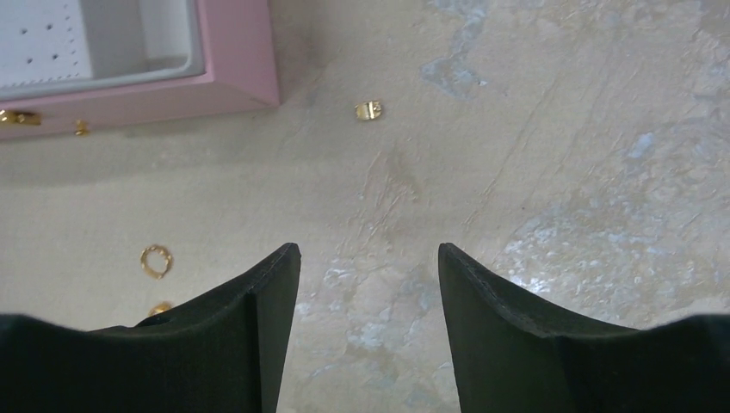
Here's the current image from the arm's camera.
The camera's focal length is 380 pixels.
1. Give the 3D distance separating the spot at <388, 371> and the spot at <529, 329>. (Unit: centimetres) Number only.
19.4
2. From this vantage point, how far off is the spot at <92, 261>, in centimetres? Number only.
25.3
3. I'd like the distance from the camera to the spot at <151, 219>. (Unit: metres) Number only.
0.244
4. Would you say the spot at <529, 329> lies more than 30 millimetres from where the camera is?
Yes.
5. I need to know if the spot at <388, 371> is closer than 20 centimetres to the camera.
No.
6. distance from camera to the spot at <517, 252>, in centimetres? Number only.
22.1
